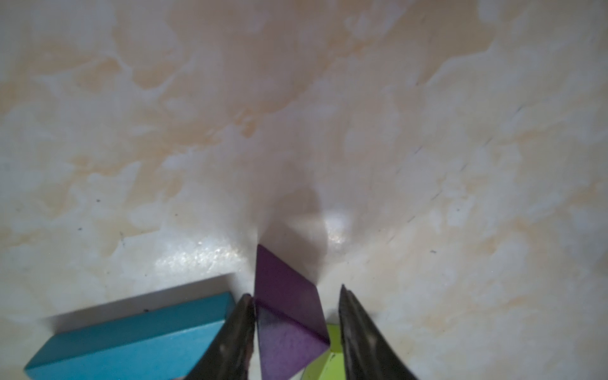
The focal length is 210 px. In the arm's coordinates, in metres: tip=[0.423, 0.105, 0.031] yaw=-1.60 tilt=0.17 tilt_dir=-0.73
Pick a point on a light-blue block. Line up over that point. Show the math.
Light-blue block: pixel (150, 346)
Spot straight below the gripper: (298, 305)
Gap right in the picture ≈ -0.067 m
Gap up in the picture ≈ -0.019 m
Picture right, in the arm's axes = (cos(yaw), sin(yaw)) = (cos(-1.60), sin(-1.60)) = (-0.029, -1.000)
Picture up, in the arm's axes = (-sin(yaw), cos(yaw)) = (1.000, -0.029)
Move = gap right * picture right + gap up * picture up = -0.067 * (-0.029, -1.000) + (-0.019) * (1.000, -0.029) = (-0.017, 0.068) m
Goal = tip + move = (0.423, 0.105) + (-0.017, 0.068) = (0.406, 0.173) m
Length of the move = sqrt((-0.017)^2 + 0.068^2) = 0.070 m
Lined up before moving (within 0.02 m)? 0.070 >= 0.02, so no
